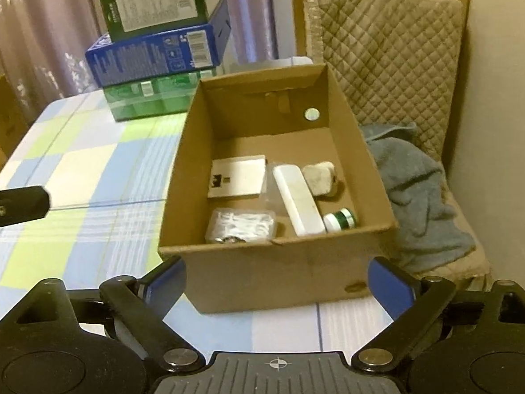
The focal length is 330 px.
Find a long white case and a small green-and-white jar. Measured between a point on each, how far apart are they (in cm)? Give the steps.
Long white case: pixel (299, 199), depth: about 43.0 cm
Small green-and-white jar: pixel (341, 219), depth: about 41.1 cm
Gap in the image plane: about 5.8 cm
Depth gap = 43.0 - 41.1 = 1.9 cm
Straight-line distance = sqrt(gap in the image plane^2 + depth gap^2) = sqrt(5.8^2 + 1.9^2) = 6.1 cm
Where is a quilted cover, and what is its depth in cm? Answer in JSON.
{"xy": [390, 52], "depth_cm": 75.8}
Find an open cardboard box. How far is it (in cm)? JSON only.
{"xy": [292, 274], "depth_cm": 30.7}
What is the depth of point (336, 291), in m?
0.339
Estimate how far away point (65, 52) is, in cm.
146.6
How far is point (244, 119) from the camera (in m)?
0.568
